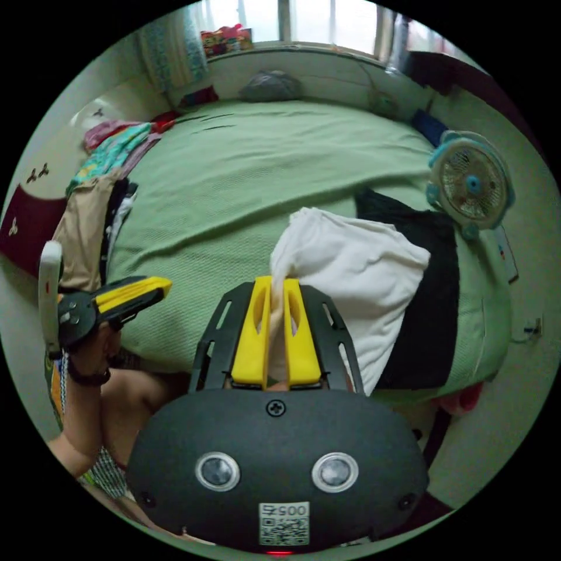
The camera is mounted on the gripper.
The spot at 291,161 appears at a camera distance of 415mm.
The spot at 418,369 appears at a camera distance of 238mm.
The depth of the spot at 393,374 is 234mm.
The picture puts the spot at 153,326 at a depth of 295mm.
